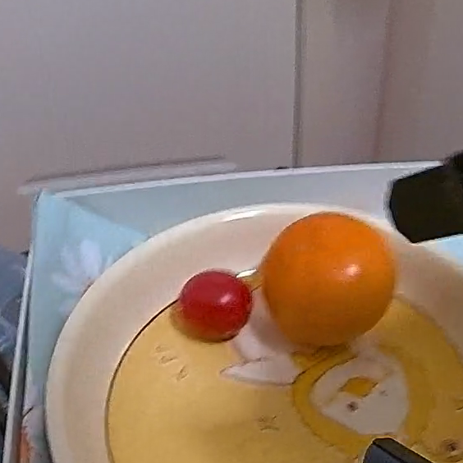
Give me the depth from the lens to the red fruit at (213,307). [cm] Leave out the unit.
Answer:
26.9
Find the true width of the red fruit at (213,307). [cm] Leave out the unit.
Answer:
3.2
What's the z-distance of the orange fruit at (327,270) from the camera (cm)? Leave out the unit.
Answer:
24.5
